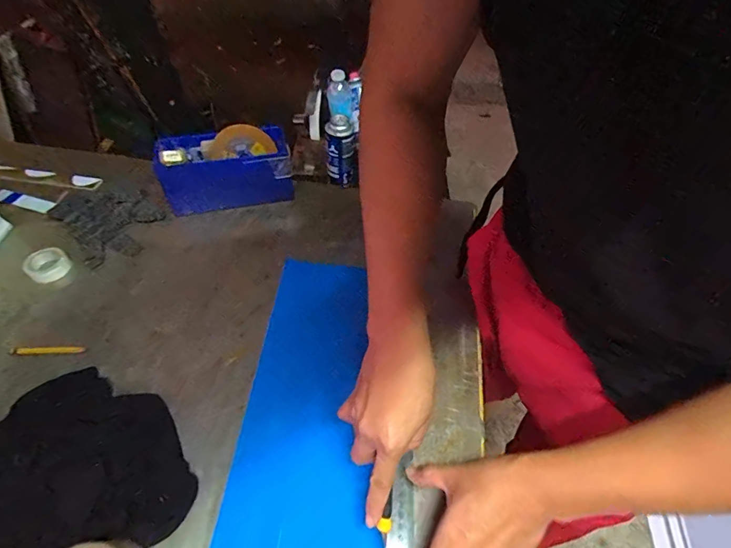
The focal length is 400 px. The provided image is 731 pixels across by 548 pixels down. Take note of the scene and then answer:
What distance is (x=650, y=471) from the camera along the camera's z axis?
0.28 m

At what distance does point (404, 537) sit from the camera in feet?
1.35

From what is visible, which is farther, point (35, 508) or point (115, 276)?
point (115, 276)

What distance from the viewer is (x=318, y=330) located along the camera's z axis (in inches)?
22.51

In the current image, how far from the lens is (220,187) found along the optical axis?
63.9 centimetres

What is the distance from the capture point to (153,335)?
1.789 ft

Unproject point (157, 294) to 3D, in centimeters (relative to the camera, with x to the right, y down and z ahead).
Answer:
(-30.5, 3.0, 58.4)

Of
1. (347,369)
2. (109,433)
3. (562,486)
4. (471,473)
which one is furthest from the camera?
(347,369)

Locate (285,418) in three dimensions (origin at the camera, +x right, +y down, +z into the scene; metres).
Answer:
(-0.098, 0.178, 0.489)

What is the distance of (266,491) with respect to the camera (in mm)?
440

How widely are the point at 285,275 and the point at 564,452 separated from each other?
416 mm

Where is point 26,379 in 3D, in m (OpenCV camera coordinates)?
(-0.424, 0.131, 0.496)

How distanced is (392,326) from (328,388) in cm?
19.1

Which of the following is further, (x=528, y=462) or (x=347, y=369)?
(x=347, y=369)

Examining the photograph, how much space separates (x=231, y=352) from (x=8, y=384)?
0.27 m

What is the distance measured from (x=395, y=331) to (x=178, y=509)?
0.981 feet

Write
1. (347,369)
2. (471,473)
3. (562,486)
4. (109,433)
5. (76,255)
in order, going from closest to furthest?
1. (562,486)
2. (471,473)
3. (109,433)
4. (347,369)
5. (76,255)

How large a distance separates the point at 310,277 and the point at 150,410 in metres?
0.27

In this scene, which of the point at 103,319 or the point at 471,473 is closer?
the point at 471,473

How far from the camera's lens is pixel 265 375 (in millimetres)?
512

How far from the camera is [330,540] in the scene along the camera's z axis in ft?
1.39

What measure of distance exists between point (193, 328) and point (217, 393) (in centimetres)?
10.6

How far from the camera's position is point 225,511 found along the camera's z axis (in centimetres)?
41.8
